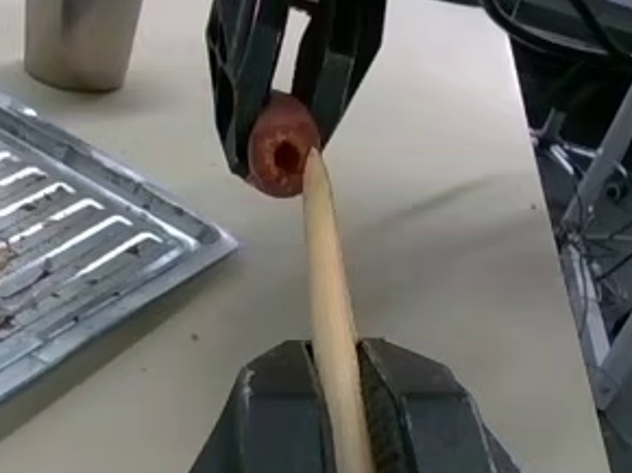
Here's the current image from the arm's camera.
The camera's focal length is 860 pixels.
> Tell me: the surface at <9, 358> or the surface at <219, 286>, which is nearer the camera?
That would be the surface at <9, 358>.
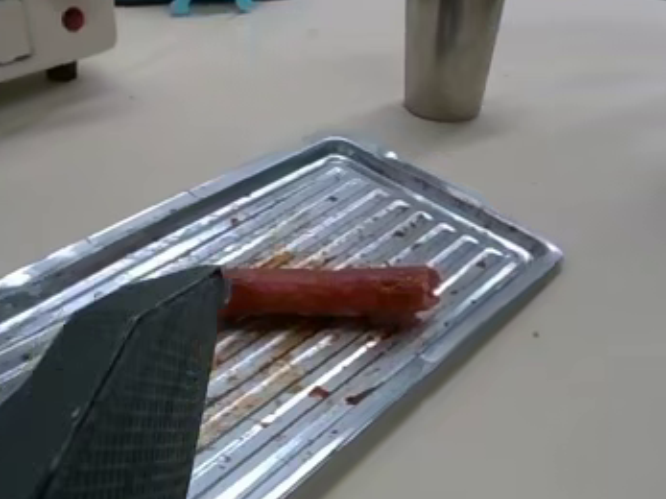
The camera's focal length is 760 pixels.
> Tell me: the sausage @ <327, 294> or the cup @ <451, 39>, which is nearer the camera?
That would be the sausage.
